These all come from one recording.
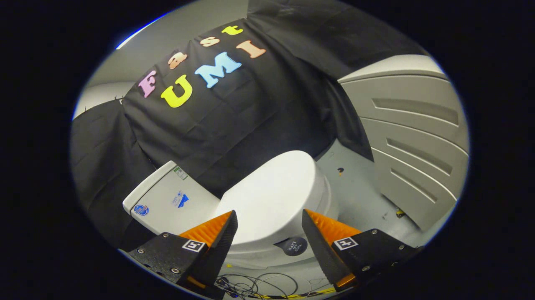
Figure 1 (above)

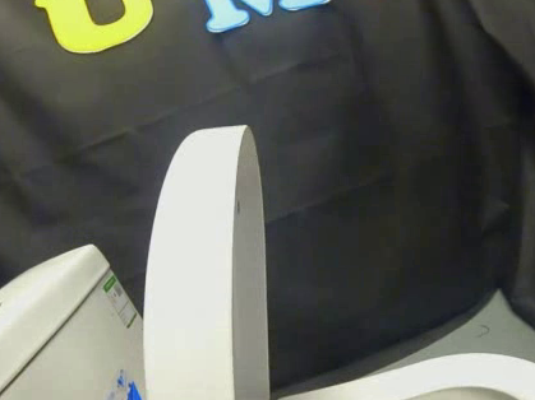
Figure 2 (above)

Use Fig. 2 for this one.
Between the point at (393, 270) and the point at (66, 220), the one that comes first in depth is the point at (66, 220).
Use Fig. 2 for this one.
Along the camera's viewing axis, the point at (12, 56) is 948 mm out.
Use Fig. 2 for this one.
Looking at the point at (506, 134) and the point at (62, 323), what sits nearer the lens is the point at (62, 323).
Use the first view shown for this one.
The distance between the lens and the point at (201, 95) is 945 mm.
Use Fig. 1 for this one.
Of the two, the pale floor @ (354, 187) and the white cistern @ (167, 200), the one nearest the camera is the white cistern.
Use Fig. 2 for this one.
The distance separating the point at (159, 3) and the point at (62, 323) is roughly 1034 mm.
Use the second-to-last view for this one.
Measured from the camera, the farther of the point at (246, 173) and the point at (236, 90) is the point at (246, 173).
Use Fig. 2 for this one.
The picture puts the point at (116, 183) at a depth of 1034 mm.
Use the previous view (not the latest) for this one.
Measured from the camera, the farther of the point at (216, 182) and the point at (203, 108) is the point at (216, 182).
